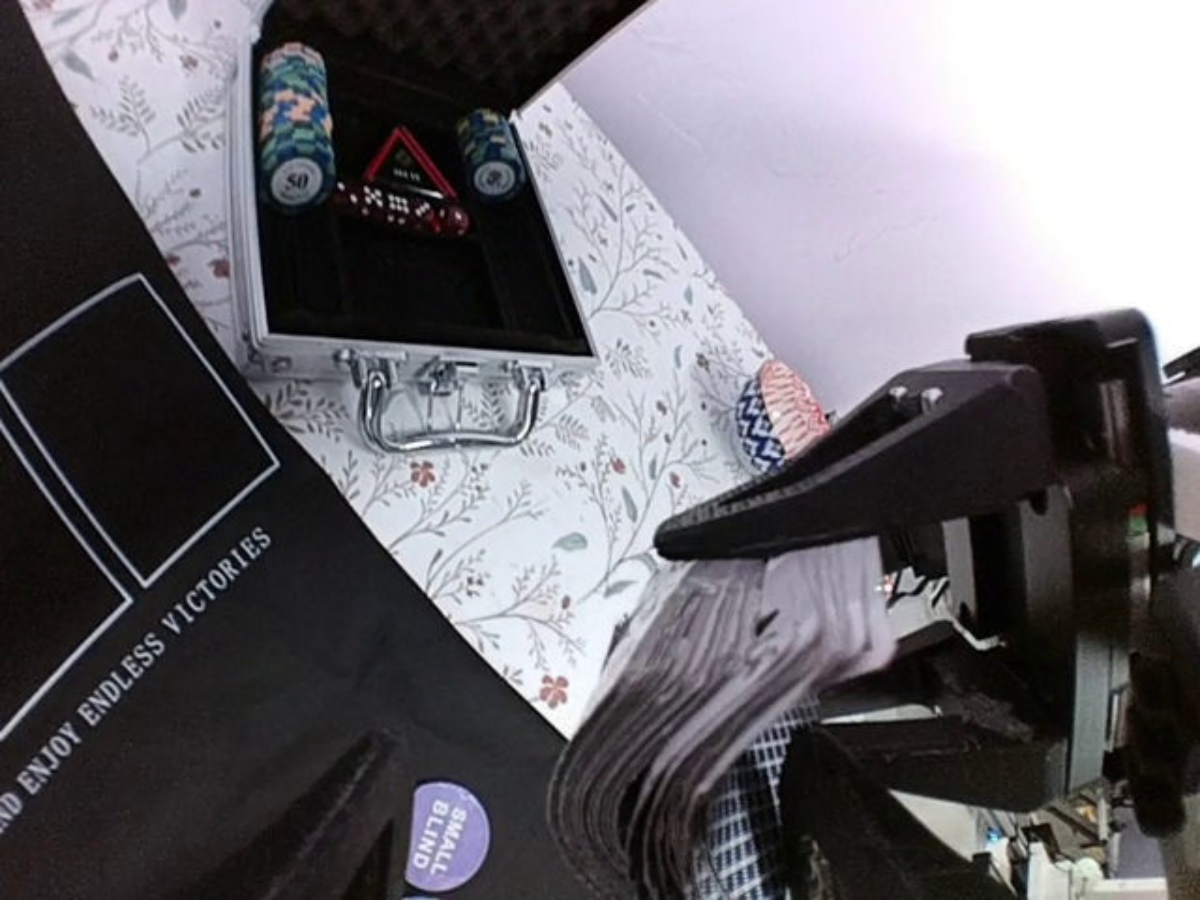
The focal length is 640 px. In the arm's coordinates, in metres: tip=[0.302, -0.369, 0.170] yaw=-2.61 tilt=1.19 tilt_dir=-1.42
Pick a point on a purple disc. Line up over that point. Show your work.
Purple disc: pixel (452, 829)
Where the gripper would land: (596, 765)
Gap right in the picture ≈ 0.069 m (as if seen from straight overhead; perspective puts the point's pixel left of the landing spot)
Gap up in the picture ≈ -0.014 m
Picture right, in the arm's axes = (cos(yaw), sin(yaw)) = (cos(-2.61), sin(-2.61)) = (-0.862, -0.507)
Picture up, in the arm's axes = (-sin(yaw), cos(yaw)) = (0.507, -0.862)
Move = gap right × picture right + gap up × picture up = 0.069 × (-0.862, -0.507) + (-0.014) × (0.507, -0.862) = (-0.067, -0.023) m
New position = tip + move = (0.302, -0.369) + (-0.067, -0.023) = (0.235, -0.392) m
Distance to move = √((-0.067)² + (-0.023)²) = 0.071 m
Lined up to begin with (within 0.02 m)? 0.071 ≥ 0.02, so no
